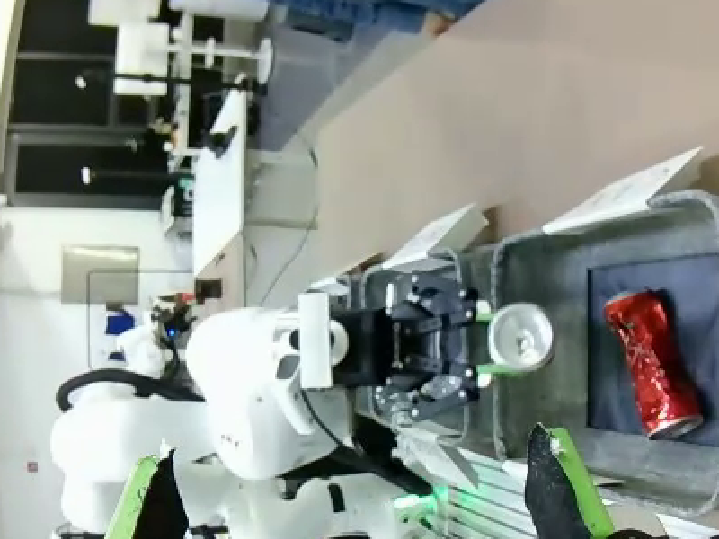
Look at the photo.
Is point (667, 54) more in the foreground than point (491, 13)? Yes
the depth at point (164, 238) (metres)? Estimated at 6.10 m.
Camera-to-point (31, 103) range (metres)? Looks like 5.57 m.
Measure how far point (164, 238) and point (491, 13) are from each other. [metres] I get 5.67 m.
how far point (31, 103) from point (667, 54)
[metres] They're about 6.21 m apart.
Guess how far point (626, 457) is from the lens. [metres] Point (626, 457) sits about 0.56 m away.
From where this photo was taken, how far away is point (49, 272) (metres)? It's about 5.70 m away.
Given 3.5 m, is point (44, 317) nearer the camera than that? No
